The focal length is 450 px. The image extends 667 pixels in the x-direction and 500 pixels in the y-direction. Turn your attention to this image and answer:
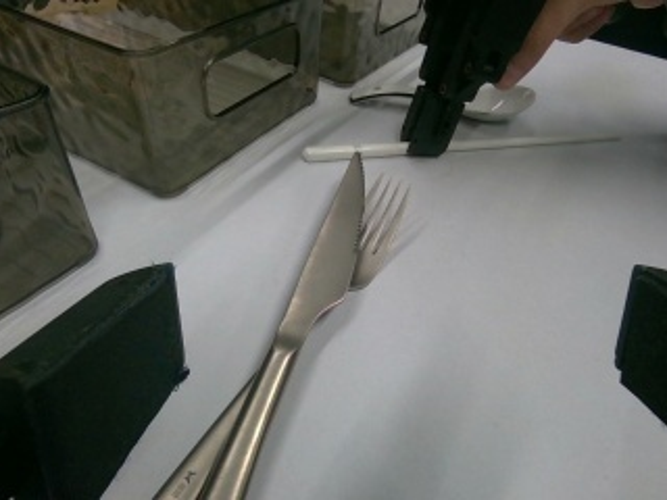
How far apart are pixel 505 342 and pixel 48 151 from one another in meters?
0.199

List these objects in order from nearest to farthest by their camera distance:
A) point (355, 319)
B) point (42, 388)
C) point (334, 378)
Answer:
point (42, 388) < point (334, 378) < point (355, 319)

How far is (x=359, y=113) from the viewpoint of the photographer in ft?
1.070

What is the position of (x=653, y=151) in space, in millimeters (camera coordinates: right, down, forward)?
(242, -75, 327)

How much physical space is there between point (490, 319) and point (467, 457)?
0.218ft

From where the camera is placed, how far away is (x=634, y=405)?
0.586 feet

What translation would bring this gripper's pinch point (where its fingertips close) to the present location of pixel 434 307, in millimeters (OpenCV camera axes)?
(31, 19, 95)

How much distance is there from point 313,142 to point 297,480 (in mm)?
205

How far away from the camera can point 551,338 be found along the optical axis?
200 mm

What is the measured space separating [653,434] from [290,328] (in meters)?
0.149

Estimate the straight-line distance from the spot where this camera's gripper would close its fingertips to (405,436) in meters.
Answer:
0.080

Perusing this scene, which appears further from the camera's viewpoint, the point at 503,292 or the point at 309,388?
the point at 503,292

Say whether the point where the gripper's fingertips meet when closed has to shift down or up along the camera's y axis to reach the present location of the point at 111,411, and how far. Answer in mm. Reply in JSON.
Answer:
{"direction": "down", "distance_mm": 17}

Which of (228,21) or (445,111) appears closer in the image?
(228,21)

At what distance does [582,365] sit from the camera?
19.0cm

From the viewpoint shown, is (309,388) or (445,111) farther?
(445,111)

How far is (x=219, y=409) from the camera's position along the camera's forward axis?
0.546ft

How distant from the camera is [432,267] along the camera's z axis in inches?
8.86

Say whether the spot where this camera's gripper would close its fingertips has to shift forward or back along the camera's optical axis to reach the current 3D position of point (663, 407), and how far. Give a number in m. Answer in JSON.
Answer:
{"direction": "back", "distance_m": 0.042}

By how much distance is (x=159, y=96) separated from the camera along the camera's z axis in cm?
20.7

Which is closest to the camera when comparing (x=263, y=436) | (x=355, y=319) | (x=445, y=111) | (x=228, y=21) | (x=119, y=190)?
(x=263, y=436)

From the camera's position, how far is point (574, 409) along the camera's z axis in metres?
0.175

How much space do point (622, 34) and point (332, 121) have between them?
0.394m

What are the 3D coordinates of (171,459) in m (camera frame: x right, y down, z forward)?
(-0.054, 0.070, 0.153)

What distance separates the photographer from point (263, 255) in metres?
0.221

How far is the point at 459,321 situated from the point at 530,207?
0.350ft

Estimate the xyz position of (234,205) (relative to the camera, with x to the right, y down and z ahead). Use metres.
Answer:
(-0.052, -0.024, 0.245)
